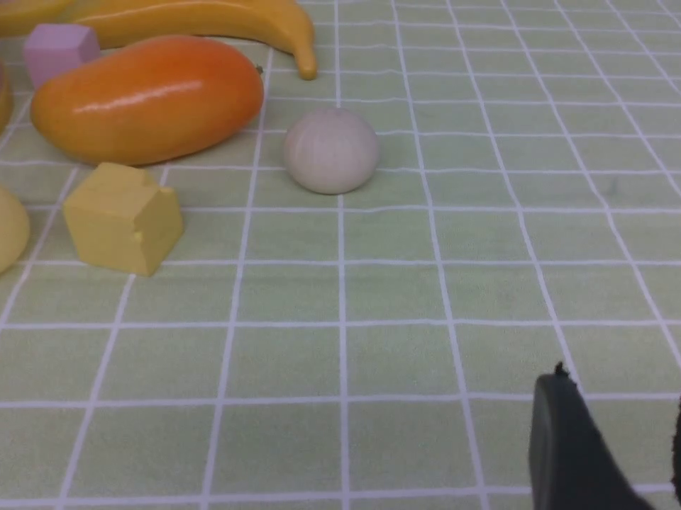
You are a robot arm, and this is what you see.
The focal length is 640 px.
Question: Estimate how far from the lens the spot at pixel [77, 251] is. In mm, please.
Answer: approx. 309 mm

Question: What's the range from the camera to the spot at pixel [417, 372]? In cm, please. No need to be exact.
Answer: approx. 26 cm

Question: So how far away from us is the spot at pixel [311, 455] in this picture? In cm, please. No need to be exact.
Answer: approx. 23 cm

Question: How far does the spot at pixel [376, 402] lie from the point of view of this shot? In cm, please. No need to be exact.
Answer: approx. 25 cm

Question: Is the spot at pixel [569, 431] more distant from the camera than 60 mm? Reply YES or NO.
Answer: YES

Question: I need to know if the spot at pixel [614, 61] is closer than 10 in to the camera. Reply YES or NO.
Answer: NO

